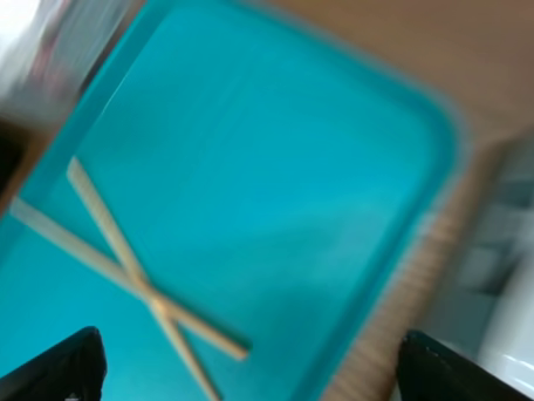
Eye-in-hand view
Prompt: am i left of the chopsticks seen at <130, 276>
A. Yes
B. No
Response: B

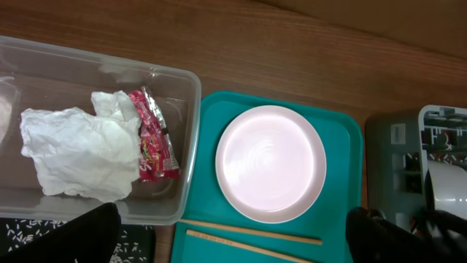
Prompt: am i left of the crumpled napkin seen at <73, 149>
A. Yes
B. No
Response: B

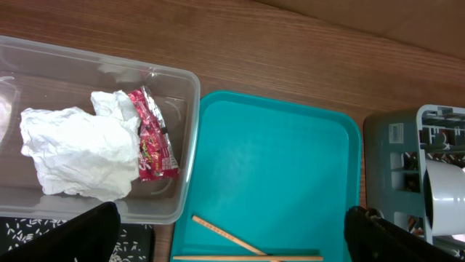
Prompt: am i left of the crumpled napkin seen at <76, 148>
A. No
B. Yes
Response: A

